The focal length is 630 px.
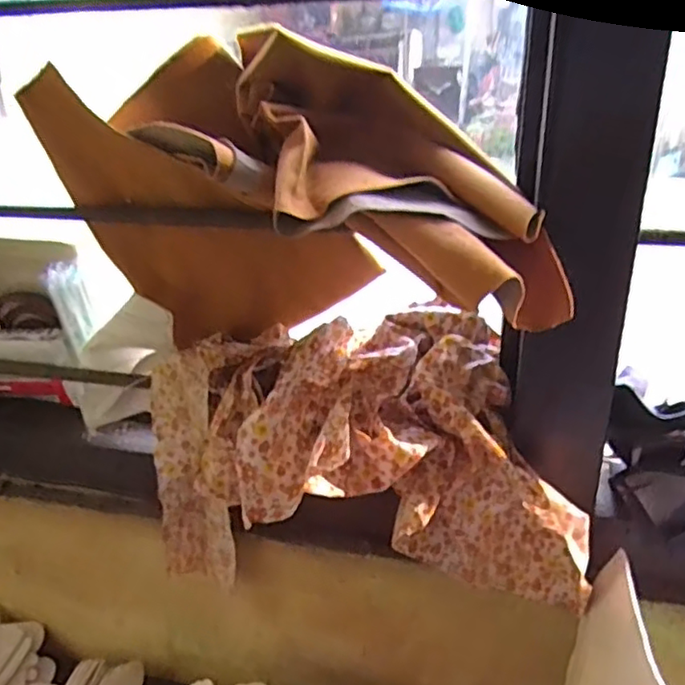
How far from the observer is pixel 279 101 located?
41.1 centimetres

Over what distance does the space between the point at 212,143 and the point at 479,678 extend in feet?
1.47

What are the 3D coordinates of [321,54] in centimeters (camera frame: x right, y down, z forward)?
(-1.4, -18.3, 40.4)

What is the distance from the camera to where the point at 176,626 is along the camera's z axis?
583 millimetres

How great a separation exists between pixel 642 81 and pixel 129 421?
18.57 inches

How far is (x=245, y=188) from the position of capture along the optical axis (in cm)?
38.8

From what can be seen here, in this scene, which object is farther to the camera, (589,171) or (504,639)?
(504,639)

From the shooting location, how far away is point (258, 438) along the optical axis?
0.41 metres

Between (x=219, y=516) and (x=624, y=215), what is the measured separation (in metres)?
0.37

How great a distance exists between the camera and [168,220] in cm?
48.4

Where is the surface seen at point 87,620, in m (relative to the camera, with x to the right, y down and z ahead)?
(-0.241, 0.263, 0.600)

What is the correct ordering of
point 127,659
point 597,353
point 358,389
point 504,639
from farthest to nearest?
1. point 127,659
2. point 504,639
3. point 358,389
4. point 597,353

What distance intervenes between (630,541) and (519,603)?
0.09 m

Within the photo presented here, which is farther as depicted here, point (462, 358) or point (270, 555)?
point (270, 555)

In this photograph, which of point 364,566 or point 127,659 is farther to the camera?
point 127,659

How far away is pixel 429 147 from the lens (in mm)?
418

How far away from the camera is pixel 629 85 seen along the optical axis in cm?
34.1

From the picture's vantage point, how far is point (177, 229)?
0.48 meters

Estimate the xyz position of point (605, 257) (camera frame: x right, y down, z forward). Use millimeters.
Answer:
(157, -51, 379)

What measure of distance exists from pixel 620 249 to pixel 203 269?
0.967 ft

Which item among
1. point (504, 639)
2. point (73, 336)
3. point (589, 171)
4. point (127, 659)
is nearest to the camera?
point (589, 171)

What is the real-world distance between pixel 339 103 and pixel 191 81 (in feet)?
0.35

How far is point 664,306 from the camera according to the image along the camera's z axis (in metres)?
1.11
